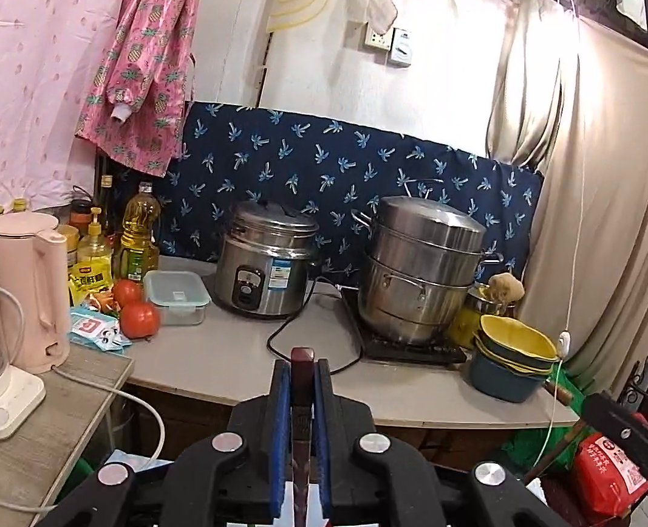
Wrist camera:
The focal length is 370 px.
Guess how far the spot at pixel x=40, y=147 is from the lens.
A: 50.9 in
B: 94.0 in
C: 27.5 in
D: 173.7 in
C
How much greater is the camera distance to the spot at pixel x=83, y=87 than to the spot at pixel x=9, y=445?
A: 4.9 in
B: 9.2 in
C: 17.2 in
C
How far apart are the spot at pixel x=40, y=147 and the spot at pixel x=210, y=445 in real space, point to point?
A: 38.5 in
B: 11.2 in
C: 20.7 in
A
